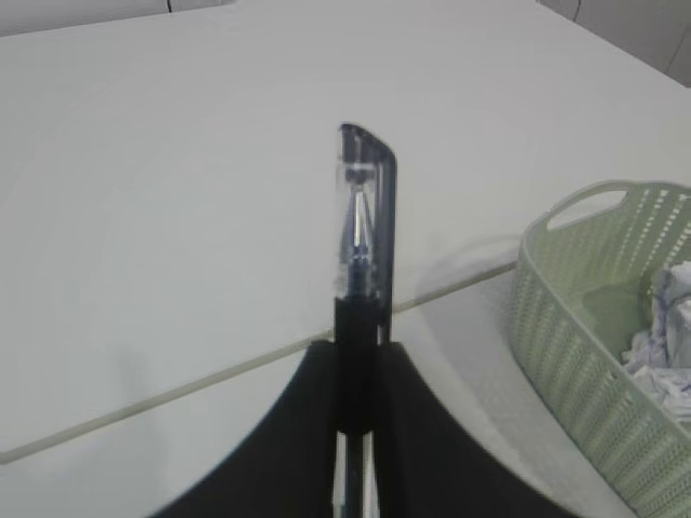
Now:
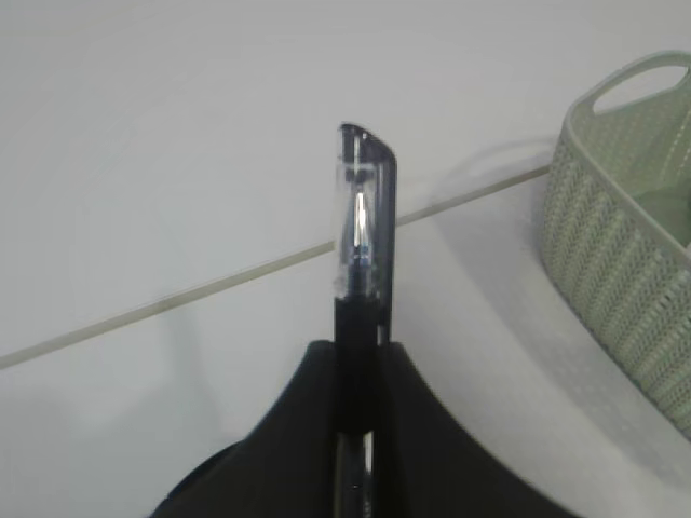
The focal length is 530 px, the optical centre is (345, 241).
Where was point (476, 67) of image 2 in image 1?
[459, 169]
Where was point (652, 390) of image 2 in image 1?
[601, 464]
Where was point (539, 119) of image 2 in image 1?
[512, 217]
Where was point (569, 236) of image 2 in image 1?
[530, 333]
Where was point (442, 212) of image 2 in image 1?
[428, 302]
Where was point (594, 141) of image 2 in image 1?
[551, 250]
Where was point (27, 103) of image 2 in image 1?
[74, 200]
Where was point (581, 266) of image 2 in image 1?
[540, 357]
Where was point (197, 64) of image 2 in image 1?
[219, 165]
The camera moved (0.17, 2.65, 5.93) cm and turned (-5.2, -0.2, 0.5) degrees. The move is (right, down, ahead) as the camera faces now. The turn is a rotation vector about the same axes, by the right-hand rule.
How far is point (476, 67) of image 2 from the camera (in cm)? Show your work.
Same point in image 1: (459, 169)
Lens distortion: small
Corrected for the turn = (459, 169) rotated by (5.2, 0.2, -0.5) degrees = (462, 118)
Disparity in y = 118 − 67 = 51 px
Pixels from centre = 118 − 241 = -123 px
Depth = (focal length × move down − pixels from centre × move ahead) ÷ disparity = (530 × 2.65 − (-123) × 5.93) ÷ 51 = (1404.5 − (-729.39)) ÷ 51 = 2133.89 ÷ 51 = 41.8 cm
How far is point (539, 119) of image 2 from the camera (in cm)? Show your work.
Same point in image 1: (512, 217)
Lens distortion: small
Corrected for the turn = (512, 217) rotated by (5.2, 0.2, -0.5) degrees = (515, 167)
Disparity in y = 167 − 119 = 48 px
Pixels from centre = 167 − 241 = -74 px
Depth = (focal length × move down − pixels from centre × move ahead) ÷ disparity = (530 × 2.65 − (-74) × 5.93) ÷ 48 = (1404.5 − (-438.82)) ÷ 48 = 1843.32 ÷ 48 = 38.4 cm
